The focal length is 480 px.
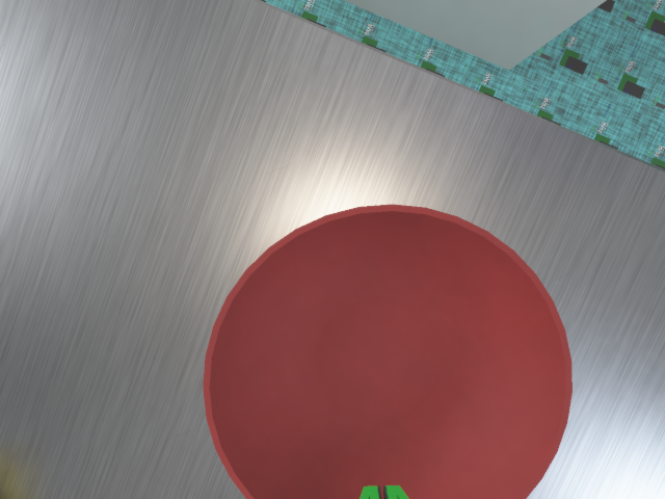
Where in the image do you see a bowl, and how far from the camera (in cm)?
(388, 363), 26.0 cm

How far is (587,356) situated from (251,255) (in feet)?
0.628

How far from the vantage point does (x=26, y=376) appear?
26.5cm

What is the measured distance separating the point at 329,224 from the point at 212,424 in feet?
0.352

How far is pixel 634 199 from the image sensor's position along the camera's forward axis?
0.255 meters

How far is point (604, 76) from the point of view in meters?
1.152

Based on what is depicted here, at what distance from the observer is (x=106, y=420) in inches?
10.55

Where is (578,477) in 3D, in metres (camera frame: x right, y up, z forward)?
(0.139, -0.129, 0.272)

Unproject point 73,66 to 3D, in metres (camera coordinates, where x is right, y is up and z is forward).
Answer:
(-0.133, 0.094, 0.248)

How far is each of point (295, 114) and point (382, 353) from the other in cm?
13.5

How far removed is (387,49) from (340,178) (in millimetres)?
1000

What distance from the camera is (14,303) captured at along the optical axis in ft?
0.855

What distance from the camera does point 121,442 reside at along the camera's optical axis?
26.9cm

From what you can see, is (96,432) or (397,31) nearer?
(96,432)

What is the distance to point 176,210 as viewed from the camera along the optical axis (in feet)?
0.838

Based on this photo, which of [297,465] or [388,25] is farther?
[388,25]

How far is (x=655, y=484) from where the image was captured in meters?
0.272

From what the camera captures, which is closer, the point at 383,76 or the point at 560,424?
the point at 560,424
